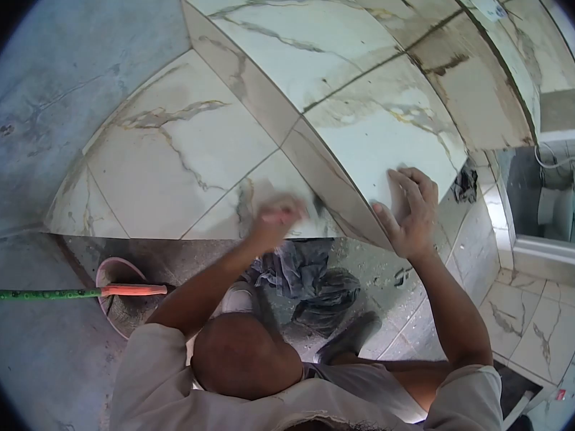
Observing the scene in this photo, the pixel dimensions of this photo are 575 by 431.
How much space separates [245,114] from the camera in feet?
1.474

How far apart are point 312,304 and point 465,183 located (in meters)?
0.787

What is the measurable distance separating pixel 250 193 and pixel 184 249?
0.888 feet

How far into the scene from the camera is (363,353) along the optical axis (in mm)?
696

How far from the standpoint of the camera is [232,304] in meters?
0.547

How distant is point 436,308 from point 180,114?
63.2 centimetres

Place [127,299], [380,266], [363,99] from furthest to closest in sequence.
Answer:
1. [380,266]
2. [127,299]
3. [363,99]

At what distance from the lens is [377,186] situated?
0.305 metres

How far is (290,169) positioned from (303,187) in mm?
49

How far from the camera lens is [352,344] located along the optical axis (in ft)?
1.989

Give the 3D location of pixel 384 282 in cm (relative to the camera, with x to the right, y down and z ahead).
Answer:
(32.8, 22.7, 67.7)

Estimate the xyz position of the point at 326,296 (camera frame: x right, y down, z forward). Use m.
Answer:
(0.107, 0.224, 0.578)

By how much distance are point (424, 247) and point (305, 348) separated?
559mm

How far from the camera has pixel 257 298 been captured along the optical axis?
1.901 feet

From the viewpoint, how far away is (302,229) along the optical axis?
490 millimetres

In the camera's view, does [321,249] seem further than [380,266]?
No

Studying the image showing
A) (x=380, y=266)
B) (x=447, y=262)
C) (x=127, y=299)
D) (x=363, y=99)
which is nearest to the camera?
(x=363, y=99)

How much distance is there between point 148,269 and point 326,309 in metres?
0.537

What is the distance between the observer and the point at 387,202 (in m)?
0.310

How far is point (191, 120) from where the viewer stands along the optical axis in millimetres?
431

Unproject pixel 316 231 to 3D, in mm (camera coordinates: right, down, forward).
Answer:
(66, 36, 494)
